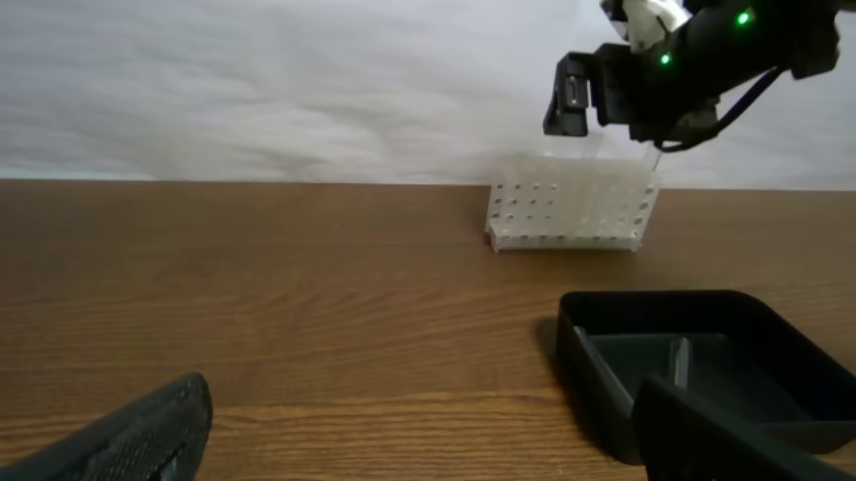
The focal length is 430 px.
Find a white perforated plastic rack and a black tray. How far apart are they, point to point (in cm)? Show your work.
White perforated plastic rack: at (569, 202), depth ≈ 47.6 cm
Black tray: at (705, 338), depth ≈ 38.1 cm
Offset in the image plane ≈ 15.7 cm
Depth offset = 47.6 - 38.1 = 9.5 cm
Total distance = √(offset in the image plane² + depth offset²) = √(15.7² + 9.5²) = 18.4 cm
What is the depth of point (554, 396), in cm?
31.8
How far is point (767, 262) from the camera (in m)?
0.512
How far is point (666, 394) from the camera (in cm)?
8.6
